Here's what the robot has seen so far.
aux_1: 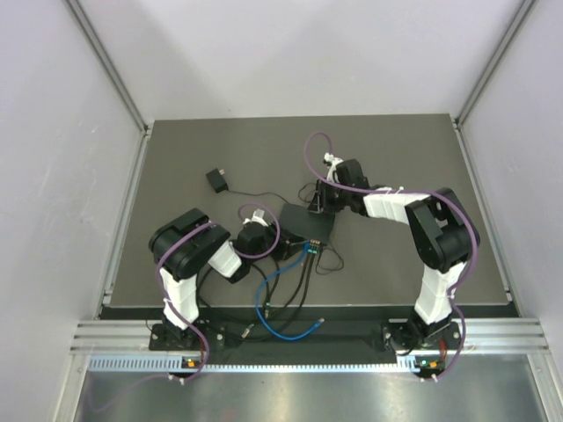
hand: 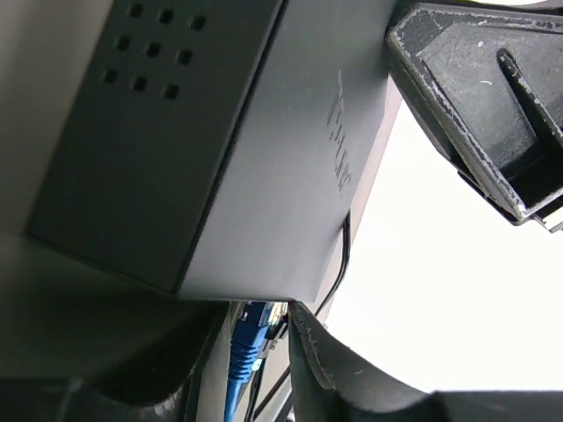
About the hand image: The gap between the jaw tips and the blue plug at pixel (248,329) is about 0.01 m.
